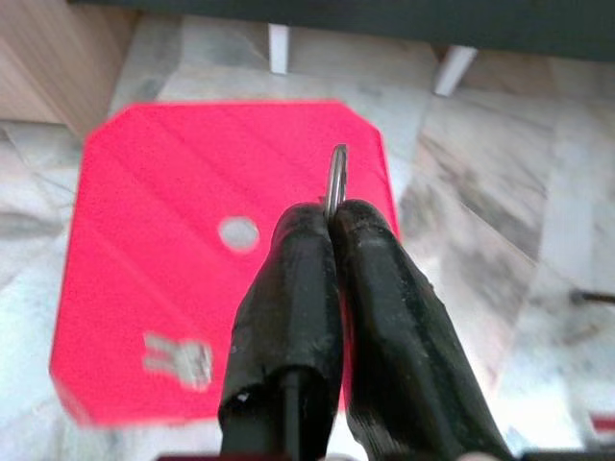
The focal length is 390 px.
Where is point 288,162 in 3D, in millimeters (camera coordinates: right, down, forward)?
(-15, -55, 337)

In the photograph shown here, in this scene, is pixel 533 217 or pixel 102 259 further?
pixel 533 217

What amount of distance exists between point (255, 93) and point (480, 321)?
696 millimetres

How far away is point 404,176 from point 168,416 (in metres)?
0.719

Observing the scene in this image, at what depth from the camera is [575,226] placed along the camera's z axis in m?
0.853

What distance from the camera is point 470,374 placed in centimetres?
6.1

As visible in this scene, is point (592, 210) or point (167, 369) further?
point (592, 210)

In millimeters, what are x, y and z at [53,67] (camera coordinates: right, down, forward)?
(-437, -273, 666)

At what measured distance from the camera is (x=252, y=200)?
32.0 cm

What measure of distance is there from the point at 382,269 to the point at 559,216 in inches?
38.15

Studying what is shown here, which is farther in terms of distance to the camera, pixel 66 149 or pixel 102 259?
pixel 66 149

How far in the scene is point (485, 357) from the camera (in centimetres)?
73.1

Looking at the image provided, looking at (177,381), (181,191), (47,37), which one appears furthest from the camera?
(47,37)

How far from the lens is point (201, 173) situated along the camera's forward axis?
0.325 metres

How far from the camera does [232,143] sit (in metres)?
0.338

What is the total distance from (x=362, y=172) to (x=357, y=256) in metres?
0.282

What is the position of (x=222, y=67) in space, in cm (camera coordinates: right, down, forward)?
(-20.1, -38.0, 92.7)

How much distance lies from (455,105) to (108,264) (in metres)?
0.888

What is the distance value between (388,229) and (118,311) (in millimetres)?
261

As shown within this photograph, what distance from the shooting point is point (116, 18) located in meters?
0.844

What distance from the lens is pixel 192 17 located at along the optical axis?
980mm

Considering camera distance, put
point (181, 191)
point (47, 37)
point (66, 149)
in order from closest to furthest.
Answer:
point (181, 191) < point (47, 37) < point (66, 149)

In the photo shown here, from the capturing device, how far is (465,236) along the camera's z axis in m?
0.820
